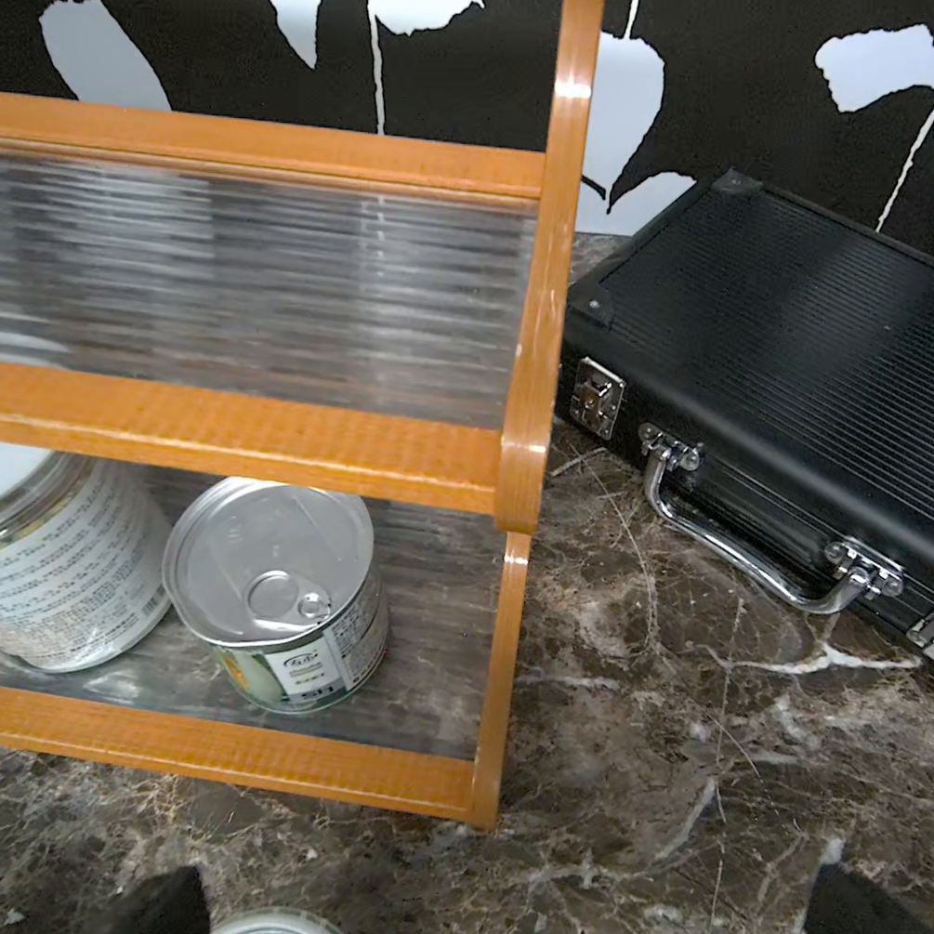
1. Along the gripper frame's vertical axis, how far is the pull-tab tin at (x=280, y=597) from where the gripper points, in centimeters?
down by 2.8
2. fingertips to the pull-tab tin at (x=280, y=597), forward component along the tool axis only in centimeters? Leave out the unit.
12.6
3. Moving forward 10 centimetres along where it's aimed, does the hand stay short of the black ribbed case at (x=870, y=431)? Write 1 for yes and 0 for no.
1
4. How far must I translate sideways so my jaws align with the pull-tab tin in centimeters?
left by 7.8
